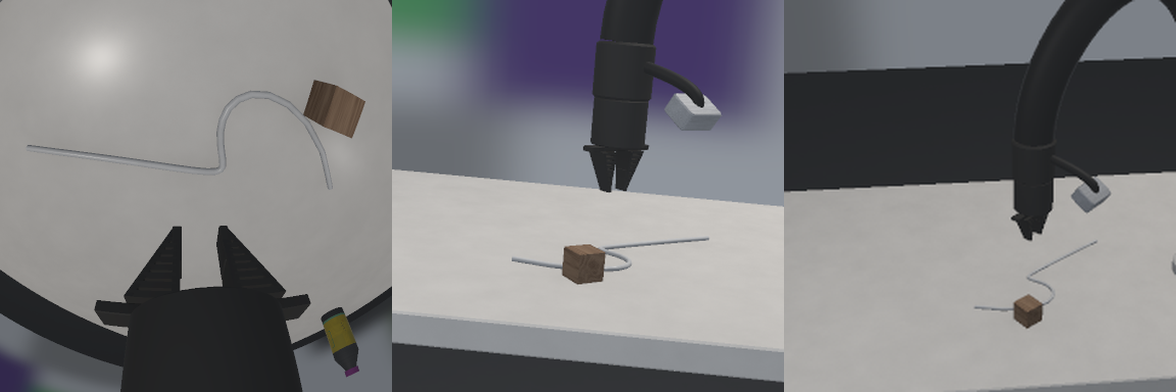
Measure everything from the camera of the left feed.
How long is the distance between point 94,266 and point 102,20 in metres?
0.26

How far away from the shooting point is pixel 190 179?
0.620ft

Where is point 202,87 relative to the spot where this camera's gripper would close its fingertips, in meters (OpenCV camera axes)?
(0.003, -0.101, 0.018)

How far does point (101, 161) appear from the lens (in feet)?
0.57

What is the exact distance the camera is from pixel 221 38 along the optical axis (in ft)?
0.42

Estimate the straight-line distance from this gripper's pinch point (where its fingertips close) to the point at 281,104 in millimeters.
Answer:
114

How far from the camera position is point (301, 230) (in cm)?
23.1

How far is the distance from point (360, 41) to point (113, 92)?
209 millimetres

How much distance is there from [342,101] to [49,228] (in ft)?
0.99

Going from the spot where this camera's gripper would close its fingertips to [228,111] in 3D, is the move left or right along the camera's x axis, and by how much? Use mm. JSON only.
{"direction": "right", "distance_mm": 21}

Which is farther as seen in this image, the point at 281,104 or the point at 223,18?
the point at 281,104

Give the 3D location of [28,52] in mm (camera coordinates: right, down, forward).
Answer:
(-131, -114, 115)

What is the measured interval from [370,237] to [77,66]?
0.39 meters

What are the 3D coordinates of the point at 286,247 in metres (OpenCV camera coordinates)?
(0.107, 0.061, 0.246)

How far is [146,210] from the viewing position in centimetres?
20.6

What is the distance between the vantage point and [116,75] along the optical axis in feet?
0.45

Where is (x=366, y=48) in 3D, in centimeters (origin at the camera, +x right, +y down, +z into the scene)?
(14.9, -12.6, 12.3)

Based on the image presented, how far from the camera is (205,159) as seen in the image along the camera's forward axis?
0.18 meters

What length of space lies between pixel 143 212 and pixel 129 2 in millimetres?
179

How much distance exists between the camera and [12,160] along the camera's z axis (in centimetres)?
16.5

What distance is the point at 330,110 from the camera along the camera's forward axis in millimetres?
128

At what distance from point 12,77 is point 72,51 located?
0.207 feet
